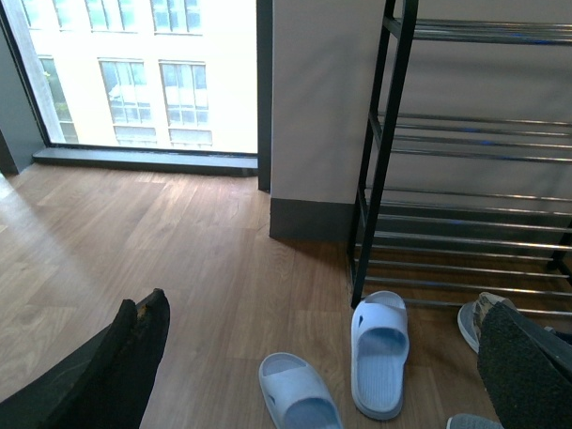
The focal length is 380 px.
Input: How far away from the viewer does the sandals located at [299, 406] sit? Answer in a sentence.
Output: Along the camera's viewing axis, the sandals located at [299, 406] are 560 millimetres out.
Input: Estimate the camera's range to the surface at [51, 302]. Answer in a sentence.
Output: From the lens, the surface at [51, 302] is about 760 millimetres away.
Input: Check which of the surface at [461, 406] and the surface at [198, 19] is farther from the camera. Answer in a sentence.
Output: Between the surface at [461, 406] and the surface at [198, 19], the greater distance from the camera belongs to the surface at [198, 19].
